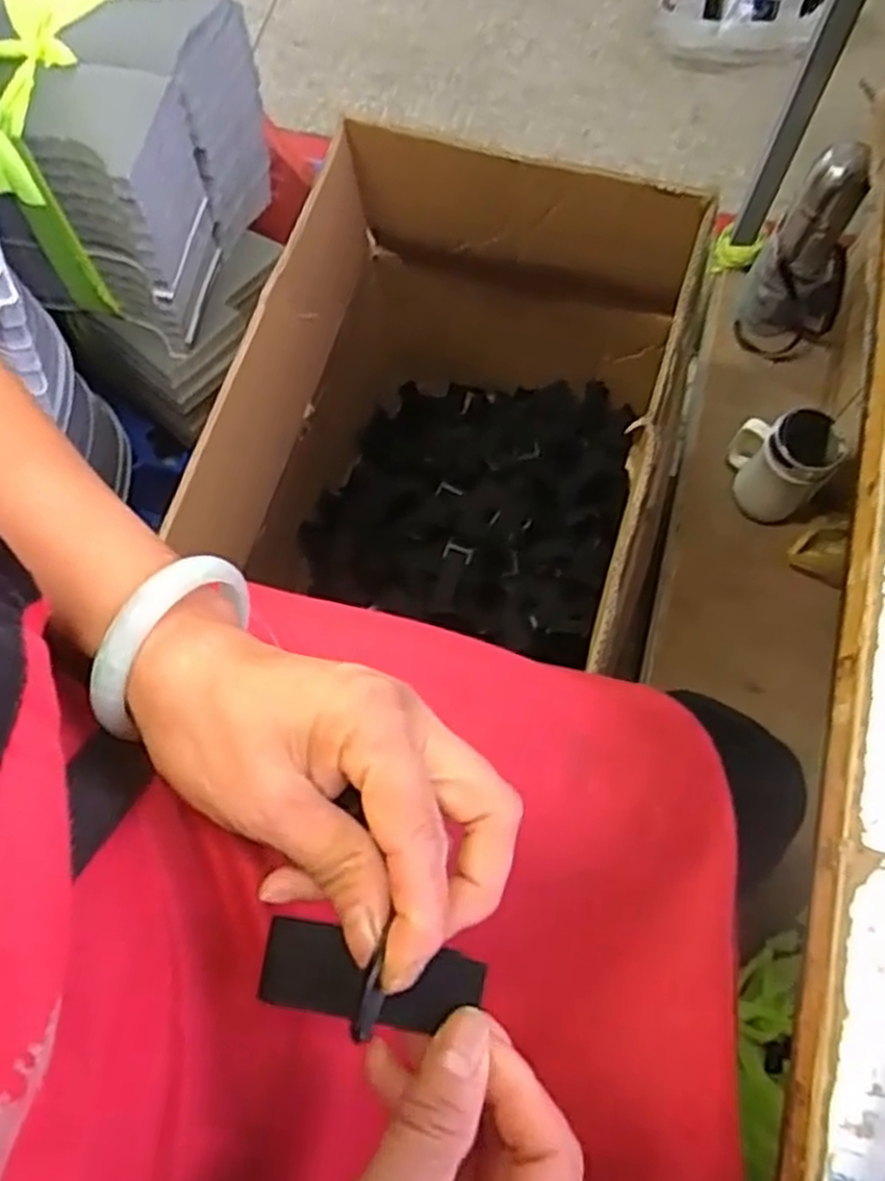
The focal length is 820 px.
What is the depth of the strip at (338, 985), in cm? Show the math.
Edges: (263, 962), (480, 1007)
Physical size ≈ 6.8 cm
Size in pixels = sqrt((480 - 263)^2 + (1007 - 962)^2) = 222 px
Depth = focal length * physical size / size in pixels = 820 * 6.8 / 222 = 25.1 cm
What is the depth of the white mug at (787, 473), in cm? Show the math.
Edges: (726, 457), (846, 456)
Physical size ≈ 13.3 cm
Size in pixels = sqrt((846 - 726)^2 + (457 - 456)^2) = 120 px
Depth = focal length * physical size / size in pixels = 820 * 13.3 / 120 = 90.9 cm
